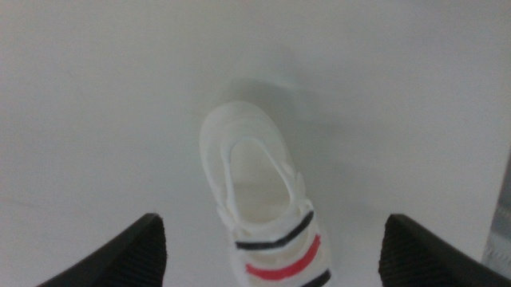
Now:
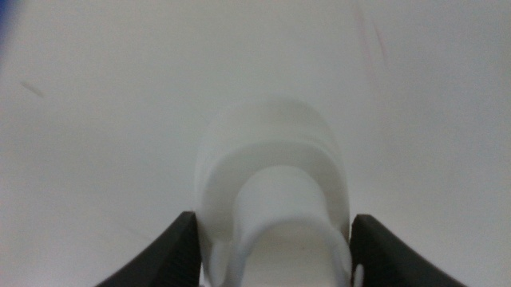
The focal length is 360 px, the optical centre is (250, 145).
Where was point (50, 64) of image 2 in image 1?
out of view
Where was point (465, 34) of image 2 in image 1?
out of view
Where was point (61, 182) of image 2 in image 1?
out of view
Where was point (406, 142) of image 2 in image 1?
[283, 28]
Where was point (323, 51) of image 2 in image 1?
out of view
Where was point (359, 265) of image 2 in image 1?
on the gripper
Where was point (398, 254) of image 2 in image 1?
on the gripper
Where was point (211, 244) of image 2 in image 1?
moved
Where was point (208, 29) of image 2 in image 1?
out of view
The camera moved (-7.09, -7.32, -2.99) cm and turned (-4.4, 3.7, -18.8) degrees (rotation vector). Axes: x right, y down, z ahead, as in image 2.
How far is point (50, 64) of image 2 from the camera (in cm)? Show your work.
In image 1: out of view, so can't triangulate
Depth by eye ≈ 19.9 cm
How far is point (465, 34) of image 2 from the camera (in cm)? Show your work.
In image 1: out of view, so can't triangulate
Depth by eye ≈ 22.5 cm
